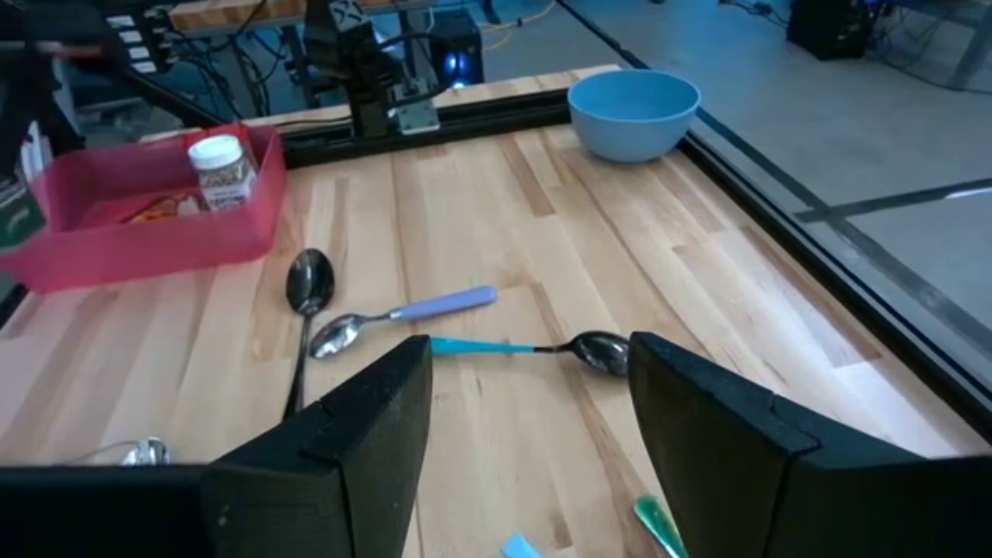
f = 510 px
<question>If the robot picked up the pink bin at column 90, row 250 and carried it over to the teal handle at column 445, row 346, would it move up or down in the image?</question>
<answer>Down</answer>
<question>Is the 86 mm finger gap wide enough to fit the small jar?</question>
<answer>Yes</answer>
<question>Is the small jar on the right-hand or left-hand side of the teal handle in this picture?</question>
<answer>Left</answer>
